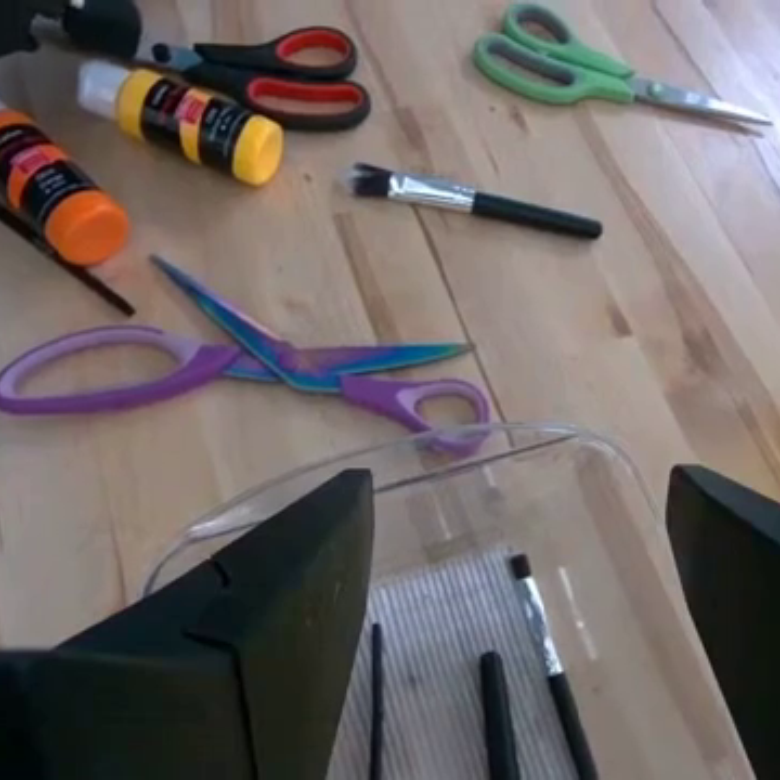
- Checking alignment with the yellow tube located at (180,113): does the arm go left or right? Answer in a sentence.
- The yellow tube located at (180,113) is positioned to the gripper's left.
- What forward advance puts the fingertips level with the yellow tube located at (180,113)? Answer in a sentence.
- Moving straight along its axis, the tool tip reaches the level of the yellow tube located at (180,113) after 27.3 centimeters.
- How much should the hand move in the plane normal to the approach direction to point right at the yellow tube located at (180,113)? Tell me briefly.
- You'd move 15.4 centimeters to the left and 5.9 centimeters up.
